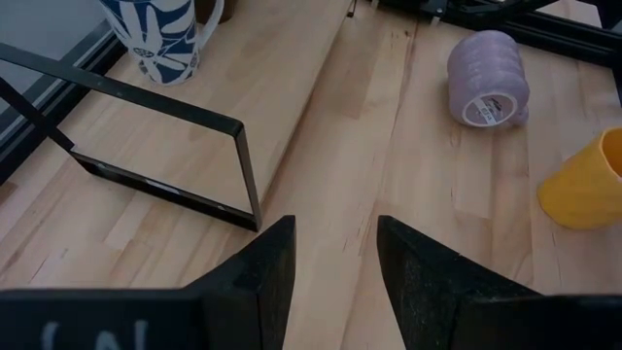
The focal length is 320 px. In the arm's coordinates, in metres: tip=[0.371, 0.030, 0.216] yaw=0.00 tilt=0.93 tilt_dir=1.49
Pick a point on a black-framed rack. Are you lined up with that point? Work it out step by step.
Black-framed rack: pixel (201, 117)
Where the gripper would land if lowered vertically: (301, 328)
Offset right in the picture ≈ -0.070 m
Offset up in the picture ≈ 0.082 m
Picture right, in the arm's axes = (cos(yaw), sin(yaw)) = (cos(0.00), sin(0.00)) = (1.000, 0.000)
Picture up, in the arm's axes = (-sin(yaw), cos(yaw)) = (0.000, 1.000)
Move = offset right * picture right + offset up * picture up = -0.070 * (1.000, 0.000) + 0.082 * (0.000, 1.000) = (-0.070, 0.082) m
Goal = tip + move = (0.371, 0.030) + (-0.070, 0.082) = (0.301, 0.112) m
Distance to move = sqrt((-0.070)^2 + 0.082^2) = 0.108 m
Lined up (within 0.02 m)? 0.108 >= 0.02, so no
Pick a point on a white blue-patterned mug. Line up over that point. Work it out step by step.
White blue-patterned mug: pixel (154, 23)
Where the gripper would land if lowered vertically: (301, 328)
Offset right in the picture ≈ -0.151 m
Offset up in the picture ≈ 0.234 m
Picture right, in the arm's axes = (cos(yaw), sin(yaw)) = (cos(0.00), sin(0.00)) = (1.000, 0.000)
Picture up, in the arm's axes = (-sin(yaw), cos(yaw)) = (0.000, 1.000)
Move = offset right * picture right + offset up * picture up = -0.151 * (1.000, 0.000) + 0.234 * (0.000, 1.000) = (-0.151, 0.234) m
Goal = tip + move = (0.371, 0.030) + (-0.151, 0.234) = (0.220, 0.264) m
Distance to move = sqrt((-0.151)^2 + 0.234^2) = 0.278 m
Lined up before moving (within 0.02 m)? 0.278 >= 0.02, so no
